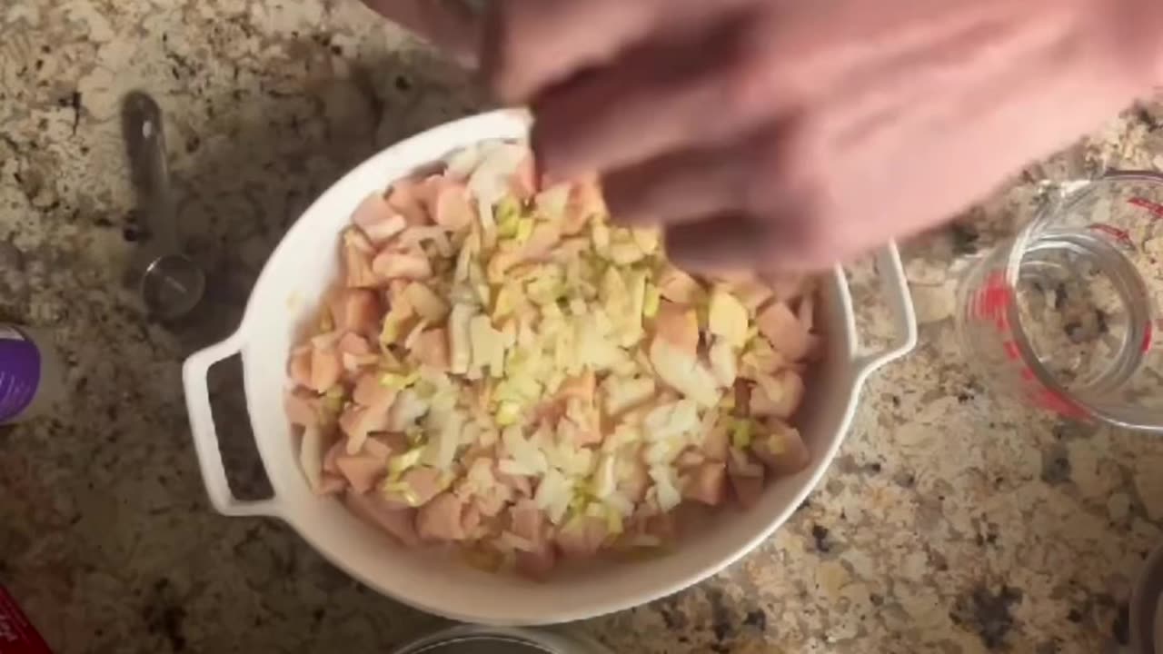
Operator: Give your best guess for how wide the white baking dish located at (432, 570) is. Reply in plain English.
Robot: 256 mm wide.
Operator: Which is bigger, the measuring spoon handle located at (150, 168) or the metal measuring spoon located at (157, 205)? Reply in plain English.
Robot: Probably the metal measuring spoon.
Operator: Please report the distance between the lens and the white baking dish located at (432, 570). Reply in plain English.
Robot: Around 1026 mm.
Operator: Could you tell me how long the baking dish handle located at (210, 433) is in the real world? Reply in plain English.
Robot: It's about 82 mm long.
